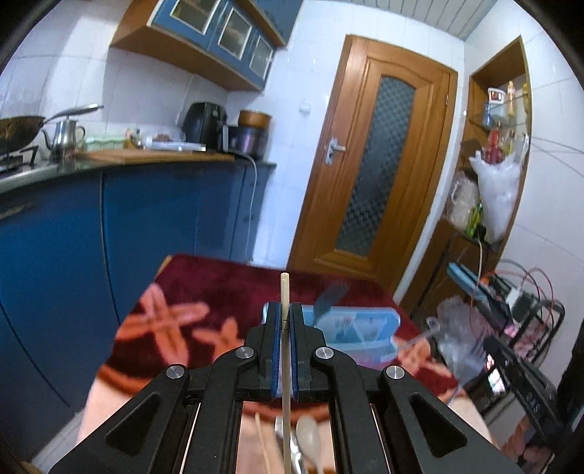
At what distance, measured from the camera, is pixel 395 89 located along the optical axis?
1.081 meters

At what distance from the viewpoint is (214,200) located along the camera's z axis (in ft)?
3.291

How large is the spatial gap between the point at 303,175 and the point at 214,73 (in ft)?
3.064

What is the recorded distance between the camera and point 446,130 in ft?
3.568

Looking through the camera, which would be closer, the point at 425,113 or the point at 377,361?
the point at 377,361

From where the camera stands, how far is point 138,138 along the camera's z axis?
80.9 cm

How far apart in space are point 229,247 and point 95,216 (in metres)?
0.919

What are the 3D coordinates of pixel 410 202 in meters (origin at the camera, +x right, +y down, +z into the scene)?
(0.825, -0.315, 1.334)

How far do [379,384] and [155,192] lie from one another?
0.765m

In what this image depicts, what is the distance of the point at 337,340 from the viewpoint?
29.5 centimetres

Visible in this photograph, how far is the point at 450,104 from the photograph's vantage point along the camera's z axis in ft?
3.301

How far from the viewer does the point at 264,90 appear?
135.2 centimetres

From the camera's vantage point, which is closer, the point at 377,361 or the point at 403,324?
the point at 377,361

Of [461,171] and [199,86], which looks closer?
[461,171]

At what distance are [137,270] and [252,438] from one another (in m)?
0.689

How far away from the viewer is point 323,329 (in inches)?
11.08

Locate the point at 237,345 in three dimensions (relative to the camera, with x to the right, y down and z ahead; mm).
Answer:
(-74, 142, 309)
